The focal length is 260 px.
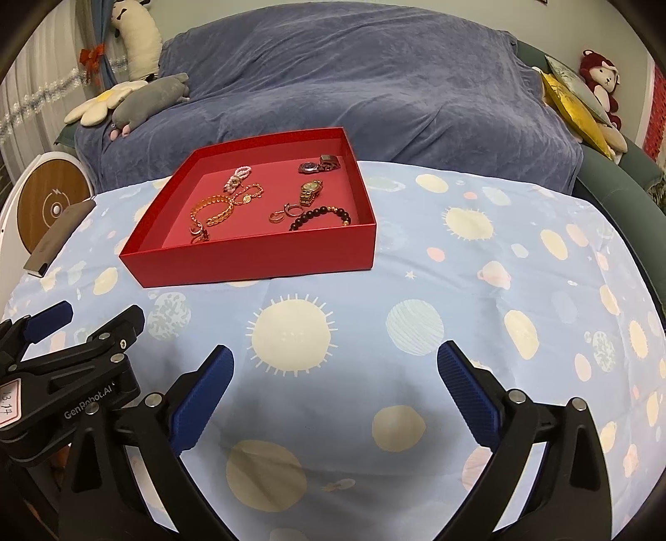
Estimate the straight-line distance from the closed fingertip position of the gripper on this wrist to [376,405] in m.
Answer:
0.06

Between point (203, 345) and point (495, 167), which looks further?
point (495, 167)

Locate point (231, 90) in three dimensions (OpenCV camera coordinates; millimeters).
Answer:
(-462, -821, 889)

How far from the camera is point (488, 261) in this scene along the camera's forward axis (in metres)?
0.23

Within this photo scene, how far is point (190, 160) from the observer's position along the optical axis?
323mm

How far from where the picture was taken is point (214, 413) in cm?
14.5

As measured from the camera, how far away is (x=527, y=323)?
179 mm

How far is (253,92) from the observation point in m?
0.84

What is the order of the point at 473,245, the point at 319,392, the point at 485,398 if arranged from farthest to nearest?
the point at 473,245 → the point at 319,392 → the point at 485,398

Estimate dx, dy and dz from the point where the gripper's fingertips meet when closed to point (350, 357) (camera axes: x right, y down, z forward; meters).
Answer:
(0.012, 0.025, 0.046)

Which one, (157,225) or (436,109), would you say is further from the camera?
(436,109)

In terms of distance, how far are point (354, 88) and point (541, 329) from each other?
35.61 inches

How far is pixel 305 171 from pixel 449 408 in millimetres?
324

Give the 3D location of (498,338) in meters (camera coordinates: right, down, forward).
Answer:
(0.134, 0.056, 0.171)

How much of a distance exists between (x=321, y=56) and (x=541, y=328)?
3.894 feet

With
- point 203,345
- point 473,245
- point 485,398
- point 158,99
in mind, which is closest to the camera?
point 485,398

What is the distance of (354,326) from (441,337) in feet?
0.23

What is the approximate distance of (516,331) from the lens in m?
0.17

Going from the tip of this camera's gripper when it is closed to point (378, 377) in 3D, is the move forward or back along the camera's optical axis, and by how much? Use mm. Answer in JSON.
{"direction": "forward", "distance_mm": 35}

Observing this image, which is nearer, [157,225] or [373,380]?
[373,380]

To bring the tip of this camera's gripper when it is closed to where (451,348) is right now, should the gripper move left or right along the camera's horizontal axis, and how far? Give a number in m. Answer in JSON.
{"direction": "right", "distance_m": 0.049}

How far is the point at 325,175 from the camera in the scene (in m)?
0.33

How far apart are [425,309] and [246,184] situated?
0.934 ft

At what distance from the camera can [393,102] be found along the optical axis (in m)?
0.66

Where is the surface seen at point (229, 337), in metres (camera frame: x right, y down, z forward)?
(-0.082, 0.053, 0.186)

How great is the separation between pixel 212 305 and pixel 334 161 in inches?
9.62

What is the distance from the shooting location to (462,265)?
227 millimetres
